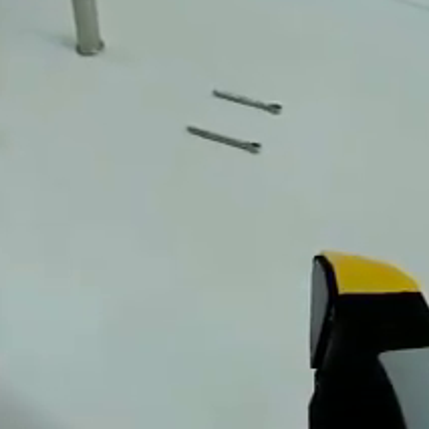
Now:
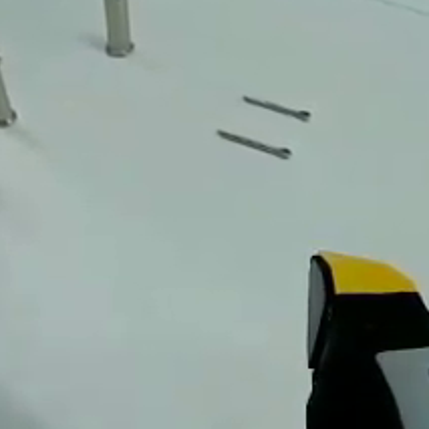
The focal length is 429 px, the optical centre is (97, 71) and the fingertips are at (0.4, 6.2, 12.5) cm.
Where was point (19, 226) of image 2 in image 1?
out of view
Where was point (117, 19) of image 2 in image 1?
[85, 17]
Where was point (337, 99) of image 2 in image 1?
[311, 90]
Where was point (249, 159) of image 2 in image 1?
[220, 155]
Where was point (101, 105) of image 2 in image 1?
[70, 104]
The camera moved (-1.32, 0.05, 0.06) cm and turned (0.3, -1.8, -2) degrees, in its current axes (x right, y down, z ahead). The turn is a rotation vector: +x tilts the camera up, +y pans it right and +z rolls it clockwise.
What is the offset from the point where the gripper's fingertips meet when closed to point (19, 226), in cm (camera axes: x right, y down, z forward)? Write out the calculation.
Same point in image 1: out of view, so can't triangulate
Depth ≈ 23.5 cm
Right of the camera ≈ -4.6 cm
Down from the camera ≈ 9.1 cm
From the fingertips = (right, down, depth) - fingertips = (-4.6, 9.1, 23.5) - (0.4, 6.2, 12.5) = (-5.0, 2.9, 11.0) cm
Between the fingers? no
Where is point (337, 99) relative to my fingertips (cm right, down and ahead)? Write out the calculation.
Same point in image 1: (311, 90)
Lens distortion: too large to triangulate
Depth ≈ 29.4 cm
Right of the camera ≈ 18.5 cm
Down from the camera ≈ 2.2 cm
From the fingertips = (right, down, depth) - fingertips = (18.5, 2.2, 29.4) - (0.4, 6.2, 12.5) = (18.1, -4.0, 16.9) cm
Between the fingers? no
